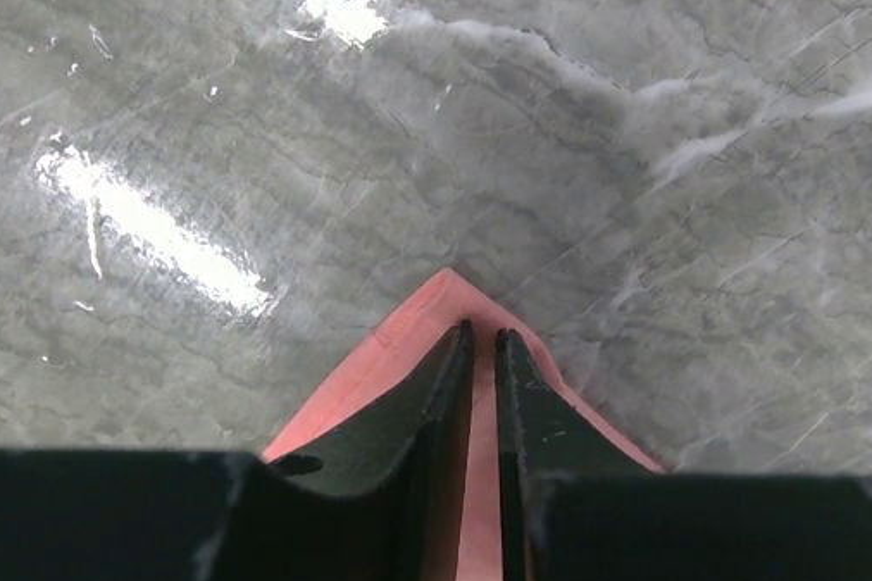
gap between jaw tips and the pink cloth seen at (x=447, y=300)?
0.5 inches.

